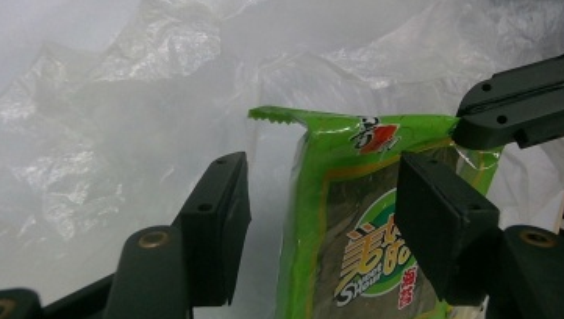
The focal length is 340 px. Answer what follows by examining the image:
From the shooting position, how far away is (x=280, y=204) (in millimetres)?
187

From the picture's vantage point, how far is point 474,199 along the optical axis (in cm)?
6.9

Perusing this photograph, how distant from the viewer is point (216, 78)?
0.622ft

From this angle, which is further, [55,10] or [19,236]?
[55,10]

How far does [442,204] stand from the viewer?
0.232 feet

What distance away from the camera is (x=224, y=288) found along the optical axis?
0.240 feet

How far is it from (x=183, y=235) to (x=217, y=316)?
0.10 meters

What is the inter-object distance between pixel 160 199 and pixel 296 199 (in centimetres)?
9.0

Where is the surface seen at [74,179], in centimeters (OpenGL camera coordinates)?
(-8.7, -0.8, -14.4)

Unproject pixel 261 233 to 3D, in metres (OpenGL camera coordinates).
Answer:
(-0.010, -0.039, -0.177)

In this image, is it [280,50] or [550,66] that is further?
[280,50]

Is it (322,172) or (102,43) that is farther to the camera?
(102,43)

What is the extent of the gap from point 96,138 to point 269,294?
110mm

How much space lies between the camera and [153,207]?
156 mm

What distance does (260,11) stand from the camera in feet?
0.72

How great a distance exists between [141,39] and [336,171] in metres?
0.13

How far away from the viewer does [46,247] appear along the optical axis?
13.4 centimetres
